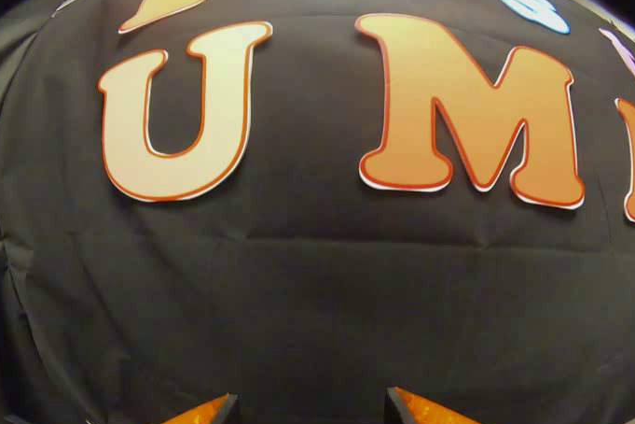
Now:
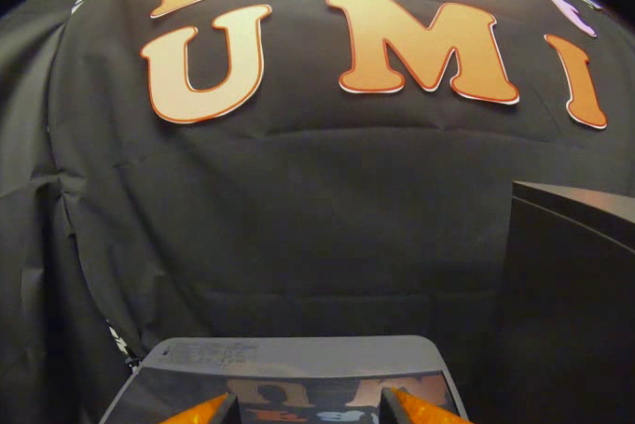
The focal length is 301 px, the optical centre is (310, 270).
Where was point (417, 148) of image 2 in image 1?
[448, 271]
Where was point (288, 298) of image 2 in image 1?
[265, 412]
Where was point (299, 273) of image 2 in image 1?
[279, 394]
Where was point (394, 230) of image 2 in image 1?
[398, 364]
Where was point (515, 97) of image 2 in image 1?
[579, 198]
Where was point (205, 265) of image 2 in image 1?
[171, 368]
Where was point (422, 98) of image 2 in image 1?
[471, 202]
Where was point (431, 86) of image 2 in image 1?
[486, 183]
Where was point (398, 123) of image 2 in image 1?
[430, 238]
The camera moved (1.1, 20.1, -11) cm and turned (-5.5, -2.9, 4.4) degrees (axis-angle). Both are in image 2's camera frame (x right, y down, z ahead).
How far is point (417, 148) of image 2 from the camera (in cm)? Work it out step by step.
Same point in image 1: (448, 271)
Lens distortion: too large to triangulate
Estimated depth ≈ 46.9 cm
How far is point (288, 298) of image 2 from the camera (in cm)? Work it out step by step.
Same point in image 1: (265, 412)
Lens distortion: too large to triangulate
Estimated depth ≈ 66.5 cm
